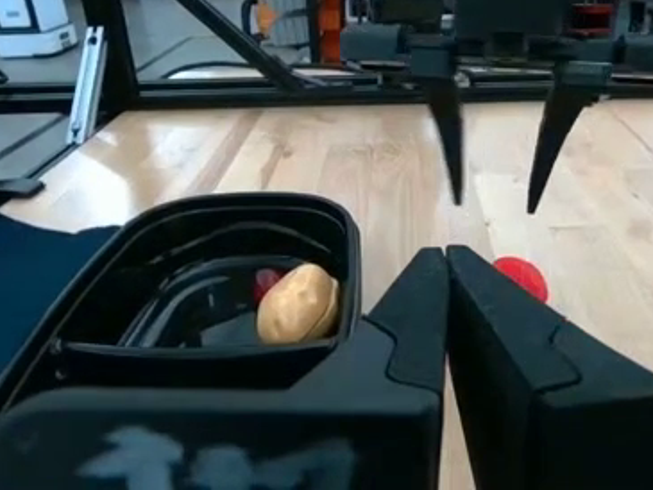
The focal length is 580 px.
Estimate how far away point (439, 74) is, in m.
0.309
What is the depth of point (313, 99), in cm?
70.9
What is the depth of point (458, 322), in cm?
8.6
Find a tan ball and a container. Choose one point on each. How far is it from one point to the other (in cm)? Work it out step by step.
Tan ball: pixel (297, 313), depth ~ 31.0 cm
Container: pixel (142, 328), depth ~ 33.8 cm
Difference in the image plane ~ 9.7 cm
Depth difference = 33.8 - 31.0 = 2.8 cm
Distance = sqrt(difference in the image plane**2 + depth difference**2) = sqrt(9.7**2 + 2.8**2) = 10.1 cm
